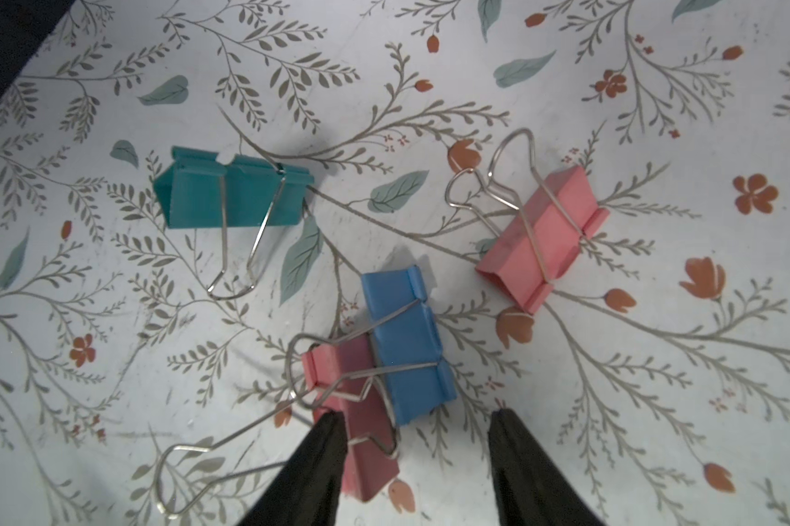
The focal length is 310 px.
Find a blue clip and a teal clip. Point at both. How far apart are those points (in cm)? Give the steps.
Blue clip: pixel (402, 343), depth ≈ 11.4 cm
Teal clip: pixel (233, 195), depth ≈ 11.7 cm
Difference in the image plane ≈ 8.2 cm
Depth difference = 11.7 − 11.4 = 0.3 cm
Distance = √(difference in the image plane² + depth difference²) = √(8.2² + 0.3²) = 8.2 cm
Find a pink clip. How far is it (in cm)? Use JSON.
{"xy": [541, 236], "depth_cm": 11.8}
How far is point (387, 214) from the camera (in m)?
0.142
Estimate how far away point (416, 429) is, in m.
0.121
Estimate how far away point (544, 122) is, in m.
0.142
